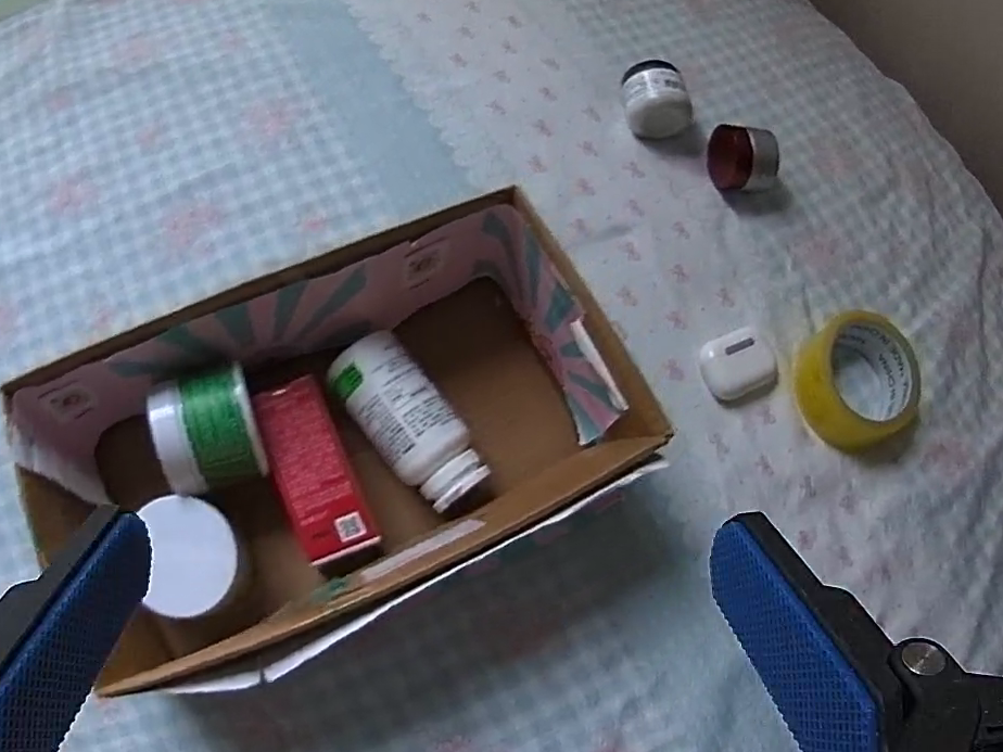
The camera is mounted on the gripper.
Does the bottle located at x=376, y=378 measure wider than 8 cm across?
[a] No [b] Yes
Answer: a
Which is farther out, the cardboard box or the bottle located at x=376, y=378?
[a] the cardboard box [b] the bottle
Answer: a
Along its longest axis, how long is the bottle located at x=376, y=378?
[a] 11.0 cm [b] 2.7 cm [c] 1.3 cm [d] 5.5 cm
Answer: a
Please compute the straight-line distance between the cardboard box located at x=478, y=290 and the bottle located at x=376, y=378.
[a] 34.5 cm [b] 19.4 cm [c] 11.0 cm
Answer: c
